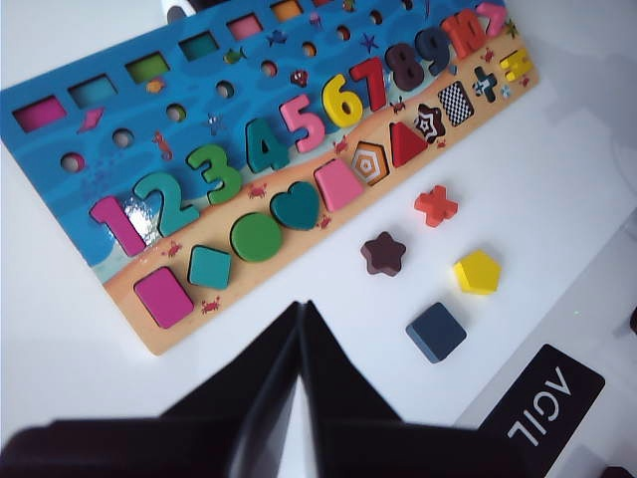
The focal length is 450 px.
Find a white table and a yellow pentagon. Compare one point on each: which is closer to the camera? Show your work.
White table: at (557, 179), depth ≈ 42.2 cm
Yellow pentagon: at (478, 272), depth ≈ 36.3 cm
Depths: 36.3 < 42.2
Closer to the camera: yellow pentagon
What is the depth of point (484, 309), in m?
0.370
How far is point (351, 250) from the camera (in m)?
0.349
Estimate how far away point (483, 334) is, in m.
0.365
